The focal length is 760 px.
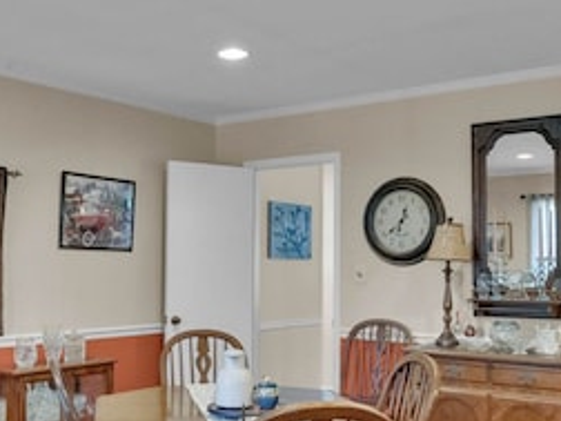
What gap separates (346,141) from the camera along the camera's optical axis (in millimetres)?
5132

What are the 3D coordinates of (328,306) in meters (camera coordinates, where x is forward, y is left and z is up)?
(6.70, -0.40, -0.85)

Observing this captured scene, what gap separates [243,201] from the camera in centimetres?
543

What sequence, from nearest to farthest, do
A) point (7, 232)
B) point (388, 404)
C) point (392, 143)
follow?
1. point (388, 404)
2. point (7, 232)
3. point (392, 143)

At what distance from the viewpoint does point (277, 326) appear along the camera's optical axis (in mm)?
6106

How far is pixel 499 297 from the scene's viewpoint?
4465mm

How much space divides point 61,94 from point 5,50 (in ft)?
2.36

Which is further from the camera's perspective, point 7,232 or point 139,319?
point 139,319

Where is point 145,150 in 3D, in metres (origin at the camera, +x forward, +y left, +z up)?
(5.16, 0.93, 0.40)

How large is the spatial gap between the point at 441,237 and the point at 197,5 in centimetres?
196

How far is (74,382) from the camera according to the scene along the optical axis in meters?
4.07

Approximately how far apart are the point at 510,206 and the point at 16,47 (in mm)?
2850

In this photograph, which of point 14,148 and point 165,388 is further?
point 14,148

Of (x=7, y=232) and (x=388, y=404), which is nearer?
(x=388, y=404)

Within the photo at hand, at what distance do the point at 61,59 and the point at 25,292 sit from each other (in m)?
1.34

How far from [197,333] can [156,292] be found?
1.43 meters

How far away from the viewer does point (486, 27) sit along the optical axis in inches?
145

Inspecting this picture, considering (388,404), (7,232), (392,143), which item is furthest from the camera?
(392,143)

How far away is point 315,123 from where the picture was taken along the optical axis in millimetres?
5294

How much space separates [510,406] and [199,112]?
9.52 feet

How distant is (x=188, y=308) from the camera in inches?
200

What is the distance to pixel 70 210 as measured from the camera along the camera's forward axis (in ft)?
15.0

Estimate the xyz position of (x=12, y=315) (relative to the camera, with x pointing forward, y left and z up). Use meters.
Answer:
(4.18, 1.54, -0.60)
